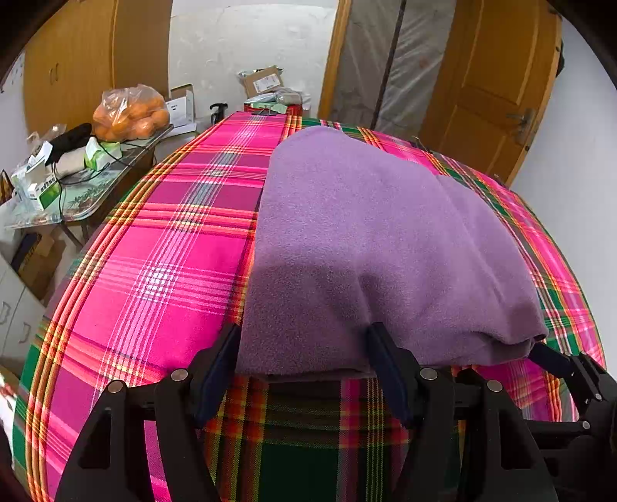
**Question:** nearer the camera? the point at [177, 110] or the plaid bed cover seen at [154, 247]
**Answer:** plaid bed cover seen at [154, 247]

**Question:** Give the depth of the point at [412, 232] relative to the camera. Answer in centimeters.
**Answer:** 13.3

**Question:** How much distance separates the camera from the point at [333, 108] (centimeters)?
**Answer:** 141.7

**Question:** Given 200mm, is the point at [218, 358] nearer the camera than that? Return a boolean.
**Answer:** True

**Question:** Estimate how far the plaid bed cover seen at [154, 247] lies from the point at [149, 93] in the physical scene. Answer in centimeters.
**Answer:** 82.8

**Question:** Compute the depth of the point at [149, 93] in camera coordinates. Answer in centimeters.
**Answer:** 52.8

